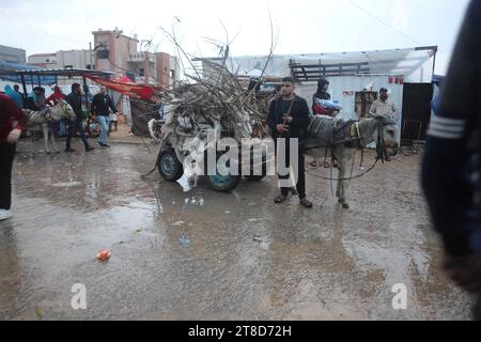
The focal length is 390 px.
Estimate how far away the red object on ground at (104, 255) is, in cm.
414.1
